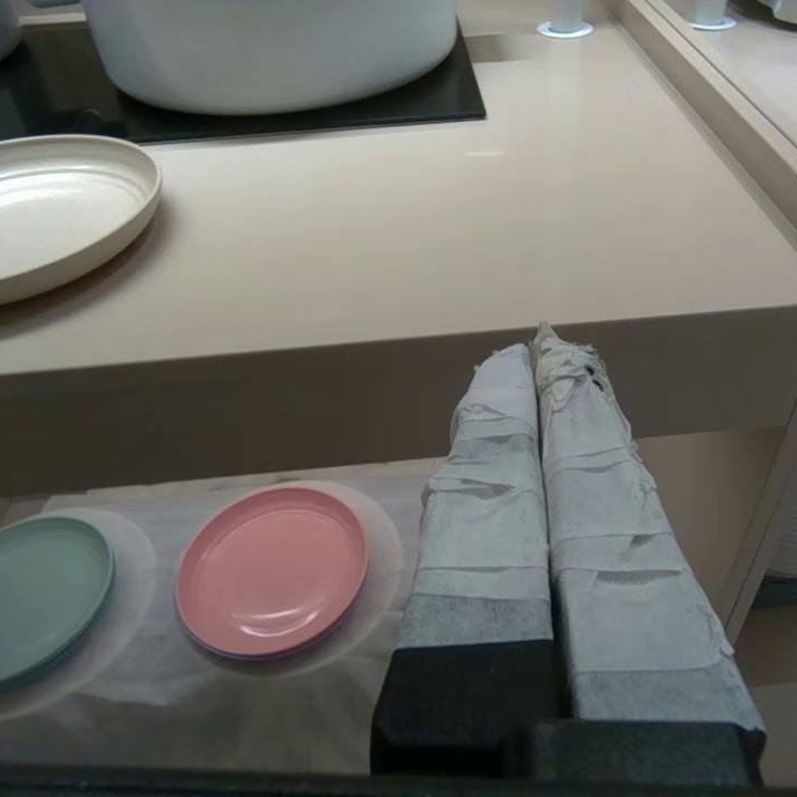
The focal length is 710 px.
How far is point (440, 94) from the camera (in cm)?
58.4
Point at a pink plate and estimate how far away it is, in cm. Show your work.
Position in the image: (271, 570)
Opposite edges: (181, 618), (361, 528)
Size in pixels = √((361 − 181)² + (618 − 528)²) = 201 px
True size ≈ 19.2 cm
Depth = focal length × true size ÷ size in pixels = 710 × 19.2 ÷ 201 = 67.8 cm
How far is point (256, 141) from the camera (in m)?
0.54
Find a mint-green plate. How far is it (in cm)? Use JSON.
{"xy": [9, 602], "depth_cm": 72.1}
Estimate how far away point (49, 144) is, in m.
0.49
